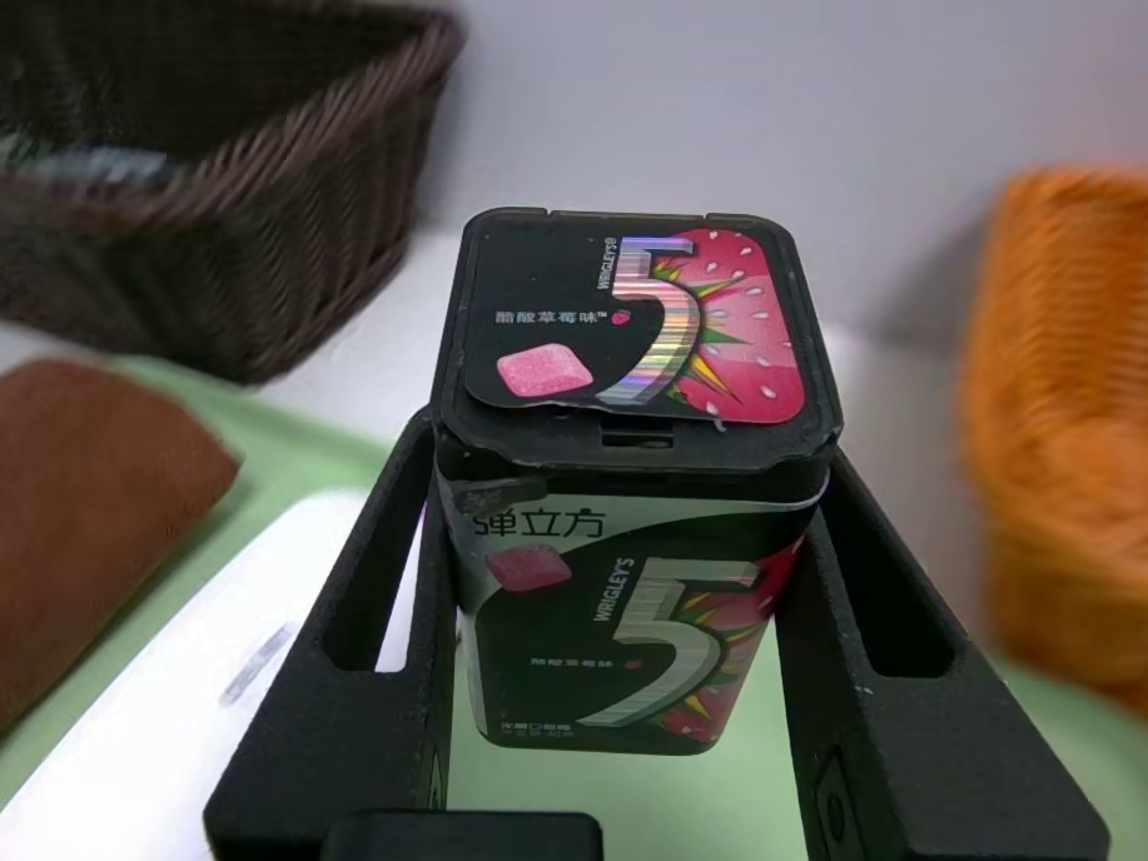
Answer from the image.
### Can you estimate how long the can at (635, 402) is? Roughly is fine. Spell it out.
Eight centimetres.

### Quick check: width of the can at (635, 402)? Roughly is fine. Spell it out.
Four centimetres.

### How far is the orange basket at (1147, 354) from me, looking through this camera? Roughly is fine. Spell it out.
Twenty-eight centimetres.

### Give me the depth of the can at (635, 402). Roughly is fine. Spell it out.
Nine centimetres.

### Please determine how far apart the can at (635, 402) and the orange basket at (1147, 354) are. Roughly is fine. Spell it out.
Twenty-eight centimetres.

